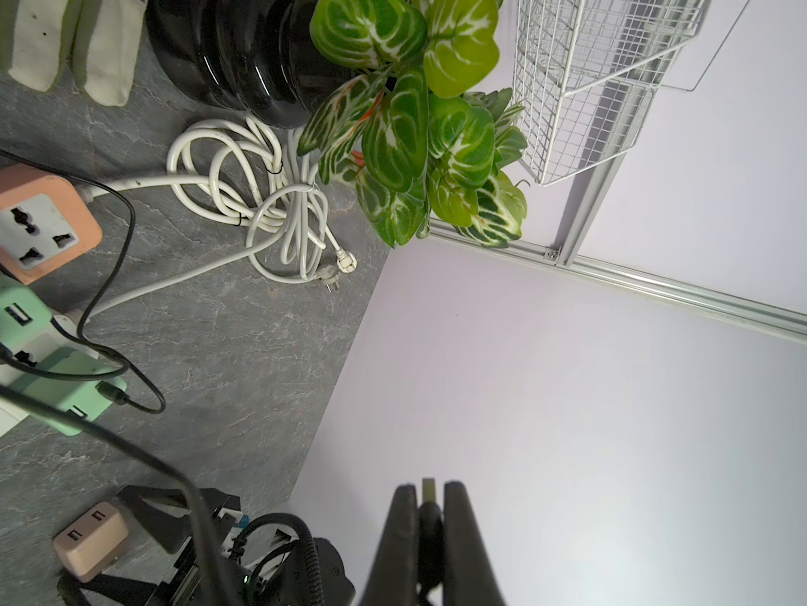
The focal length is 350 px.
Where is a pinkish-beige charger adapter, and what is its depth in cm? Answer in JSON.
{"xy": [90, 543], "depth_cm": 30.2}
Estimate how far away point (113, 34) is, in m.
0.23
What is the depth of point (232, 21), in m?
0.23
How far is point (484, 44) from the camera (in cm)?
12.5
